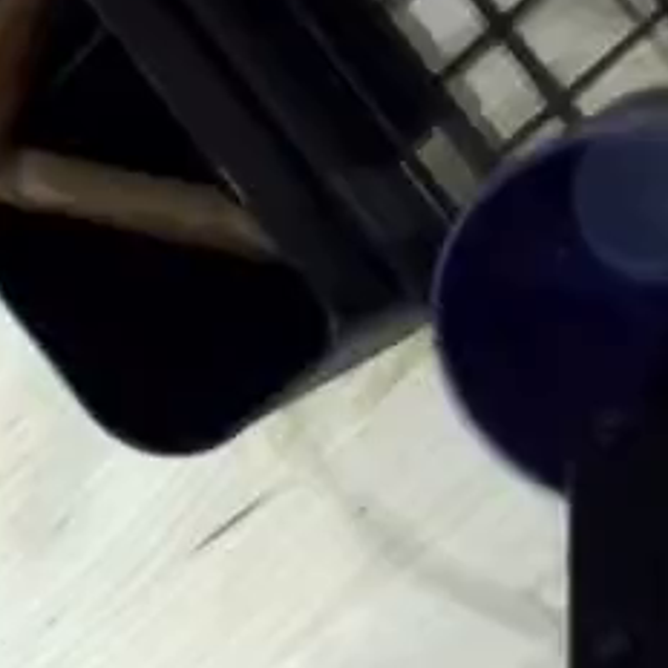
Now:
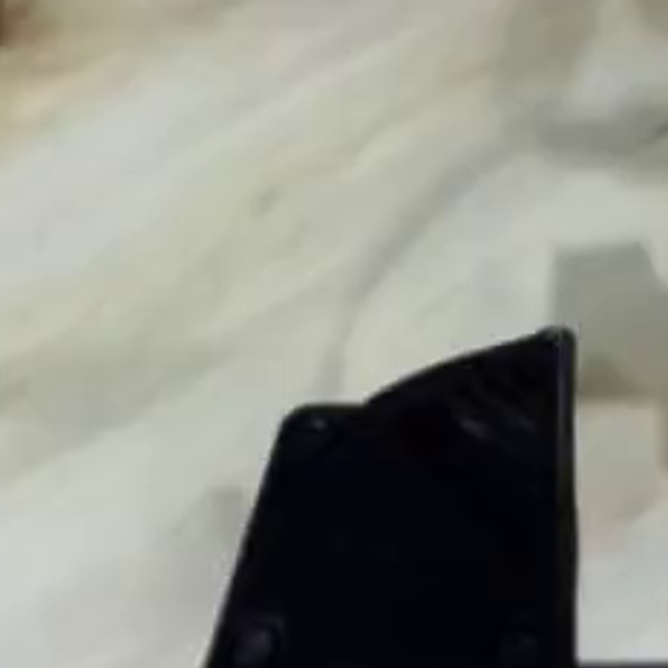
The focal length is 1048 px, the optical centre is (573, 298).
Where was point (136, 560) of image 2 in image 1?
out of view
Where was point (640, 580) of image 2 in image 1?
out of view
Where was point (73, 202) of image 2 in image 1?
out of view
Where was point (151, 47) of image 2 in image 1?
out of view
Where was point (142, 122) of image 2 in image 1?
out of view
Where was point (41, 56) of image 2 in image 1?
out of view
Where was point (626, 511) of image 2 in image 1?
out of view
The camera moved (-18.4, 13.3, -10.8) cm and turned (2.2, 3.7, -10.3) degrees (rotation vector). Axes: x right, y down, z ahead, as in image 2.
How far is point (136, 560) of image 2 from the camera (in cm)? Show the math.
In image 1: out of view, so can't triangulate
Depth by eye ≈ 45.0 cm
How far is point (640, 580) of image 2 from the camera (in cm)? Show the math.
In image 1: out of view, so can't triangulate
Depth by eye ≈ 43.2 cm
